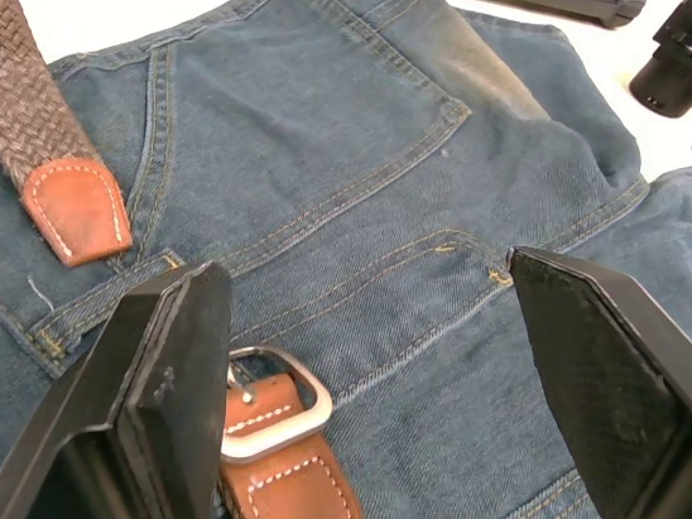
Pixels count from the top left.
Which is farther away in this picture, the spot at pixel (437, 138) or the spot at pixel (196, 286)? spot at pixel (437, 138)
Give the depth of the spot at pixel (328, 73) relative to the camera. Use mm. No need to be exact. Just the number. 289
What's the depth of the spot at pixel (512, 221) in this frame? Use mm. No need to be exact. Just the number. 252
